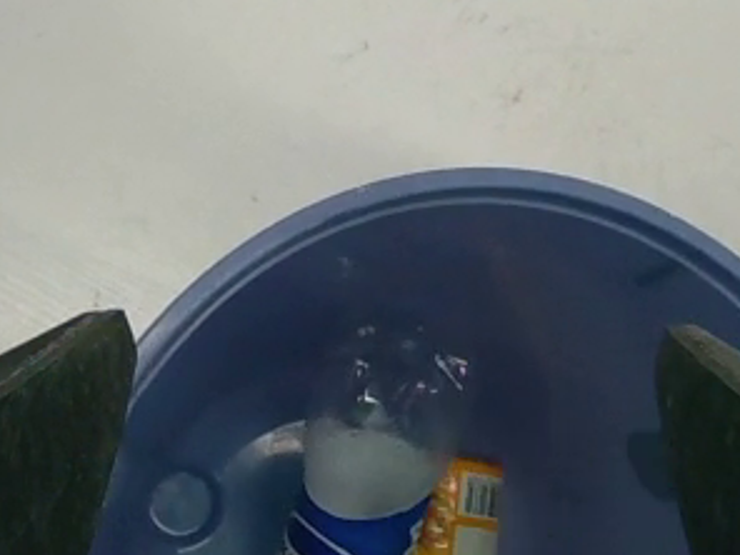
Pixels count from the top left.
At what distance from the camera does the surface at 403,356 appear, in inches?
The surface at 403,356 sits about 14.6 in away.

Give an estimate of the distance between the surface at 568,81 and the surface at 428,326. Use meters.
They're about 0.285 m apart.

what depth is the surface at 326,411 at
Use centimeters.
The camera is 37.4 cm from the surface at 326,411.

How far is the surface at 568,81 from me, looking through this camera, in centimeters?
It's about 59.5 cm away.

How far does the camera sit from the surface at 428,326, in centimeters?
36.7 cm, roughly.

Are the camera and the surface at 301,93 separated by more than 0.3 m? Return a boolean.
True

